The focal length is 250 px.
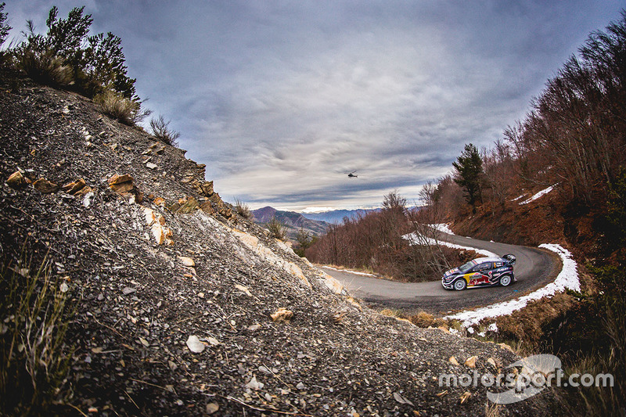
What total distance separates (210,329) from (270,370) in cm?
85

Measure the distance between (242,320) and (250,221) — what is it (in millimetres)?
5774

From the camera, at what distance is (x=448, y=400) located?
117 inches

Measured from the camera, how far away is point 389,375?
3254 mm

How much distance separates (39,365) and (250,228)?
6.39 metres

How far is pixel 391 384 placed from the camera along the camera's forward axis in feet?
10.1

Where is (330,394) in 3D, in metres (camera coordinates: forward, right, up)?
(2.65, 0.19, -1.96)

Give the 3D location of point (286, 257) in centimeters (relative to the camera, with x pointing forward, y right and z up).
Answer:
(730, -78, -141)

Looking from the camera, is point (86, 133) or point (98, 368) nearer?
point (98, 368)

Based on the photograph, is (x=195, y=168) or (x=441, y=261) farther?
(x=441, y=261)

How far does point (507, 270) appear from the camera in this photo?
1406 cm

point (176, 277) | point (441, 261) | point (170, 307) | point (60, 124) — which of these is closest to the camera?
point (170, 307)

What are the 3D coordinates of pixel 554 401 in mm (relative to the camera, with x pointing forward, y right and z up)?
(3105, 2979, -2385)

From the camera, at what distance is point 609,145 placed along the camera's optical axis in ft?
63.8

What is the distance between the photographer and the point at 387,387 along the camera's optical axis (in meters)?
2.99

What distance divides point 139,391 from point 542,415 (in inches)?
167

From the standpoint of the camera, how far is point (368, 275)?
20438 millimetres

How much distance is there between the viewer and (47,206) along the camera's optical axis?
3420 millimetres

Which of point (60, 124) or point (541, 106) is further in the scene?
point (541, 106)

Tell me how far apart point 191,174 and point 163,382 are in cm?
695

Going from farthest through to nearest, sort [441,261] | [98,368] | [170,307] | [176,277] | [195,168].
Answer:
1. [441,261]
2. [195,168]
3. [176,277]
4. [170,307]
5. [98,368]

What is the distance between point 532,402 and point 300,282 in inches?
161

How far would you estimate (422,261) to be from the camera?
27375 millimetres
